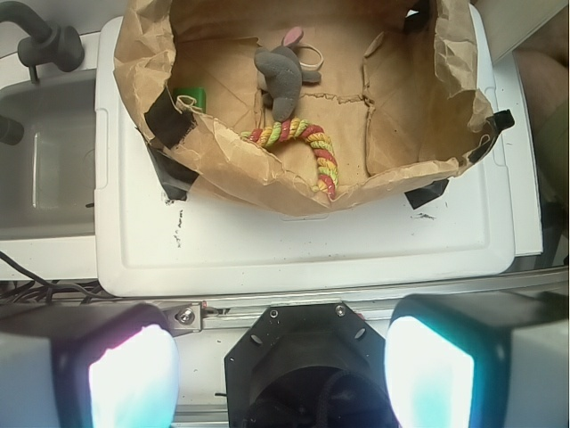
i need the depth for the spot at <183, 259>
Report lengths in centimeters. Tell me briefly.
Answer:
From the lens, the spot at <183, 259> is about 27.9 cm away.
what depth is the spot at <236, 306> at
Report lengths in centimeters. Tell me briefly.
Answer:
The camera is separated from the spot at <236, 306> by 27.0 cm.
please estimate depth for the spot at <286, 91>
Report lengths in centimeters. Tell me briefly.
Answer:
The camera is separated from the spot at <286, 91> by 24.7 cm.
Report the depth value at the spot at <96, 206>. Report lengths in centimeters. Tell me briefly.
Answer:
In this image, the depth of the spot at <96, 206> is roughly 28.4 cm.
